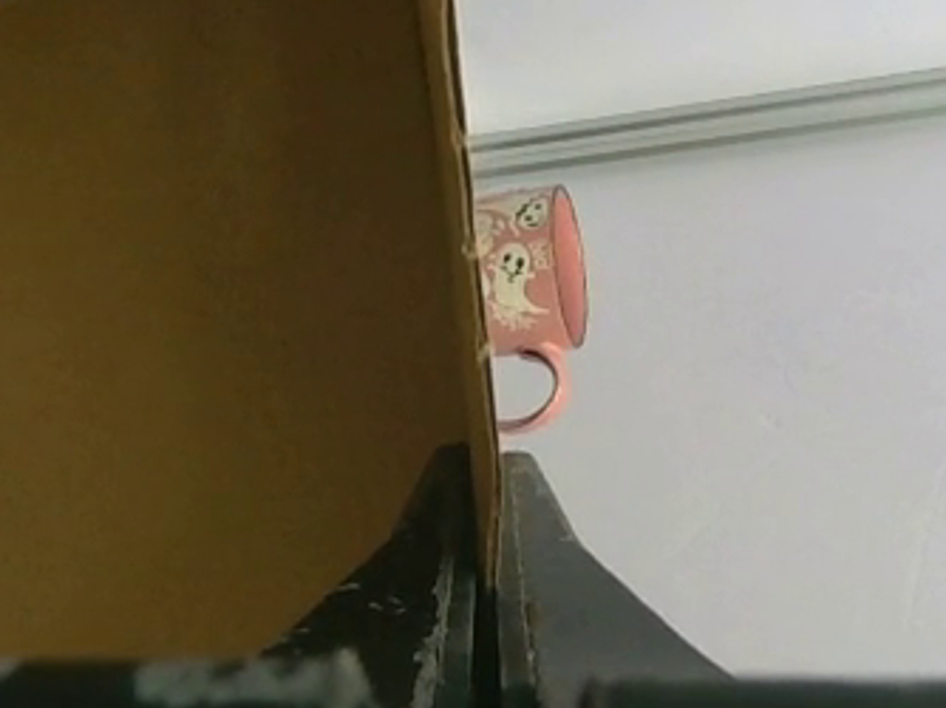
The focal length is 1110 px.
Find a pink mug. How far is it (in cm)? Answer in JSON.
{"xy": [528, 239], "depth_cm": 55.6}
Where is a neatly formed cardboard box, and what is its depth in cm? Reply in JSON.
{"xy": [38, 324], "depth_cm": 15.5}
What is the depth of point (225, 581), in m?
0.16
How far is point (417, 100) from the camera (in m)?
0.15
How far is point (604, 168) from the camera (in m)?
0.85
